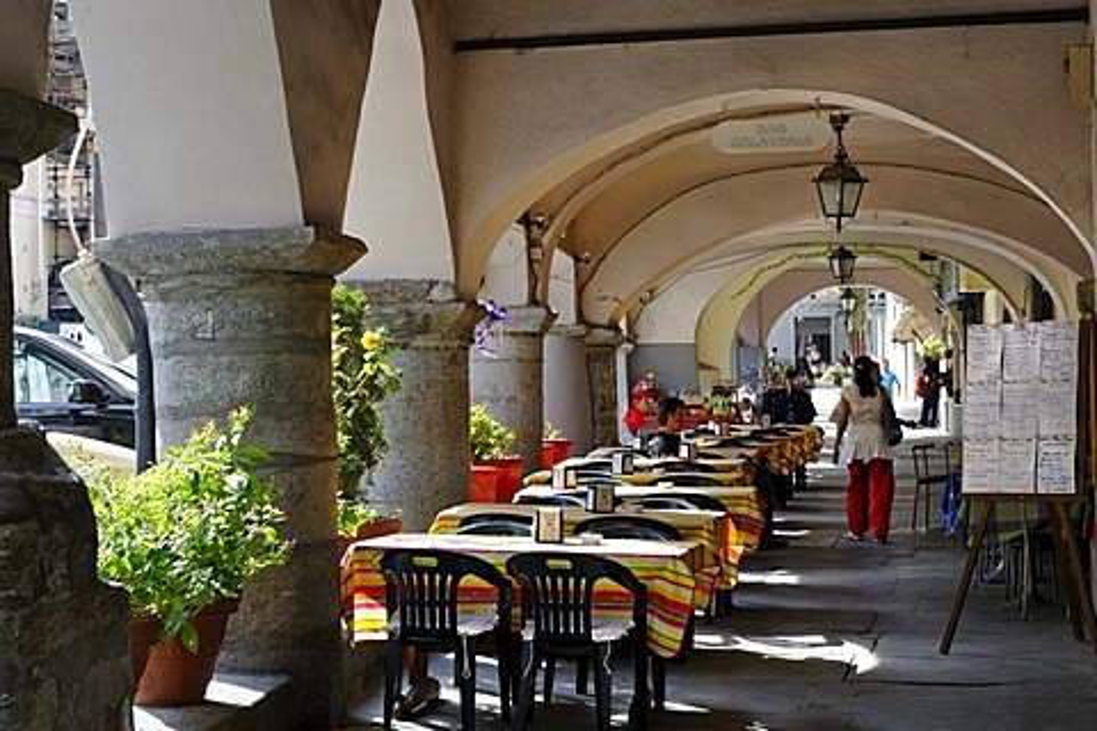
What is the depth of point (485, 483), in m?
9.570
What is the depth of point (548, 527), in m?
6.137
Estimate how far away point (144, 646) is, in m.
4.410
